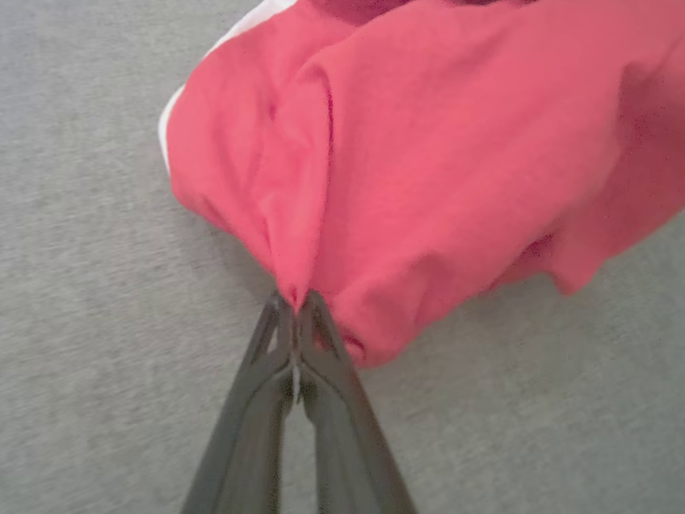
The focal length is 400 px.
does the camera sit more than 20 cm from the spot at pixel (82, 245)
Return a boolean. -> False
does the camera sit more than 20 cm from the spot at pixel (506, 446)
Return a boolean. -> False
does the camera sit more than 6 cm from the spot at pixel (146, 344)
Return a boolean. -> True
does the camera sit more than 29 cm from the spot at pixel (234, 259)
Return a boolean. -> False
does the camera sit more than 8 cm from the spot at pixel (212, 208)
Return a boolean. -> True
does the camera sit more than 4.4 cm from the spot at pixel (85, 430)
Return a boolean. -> True
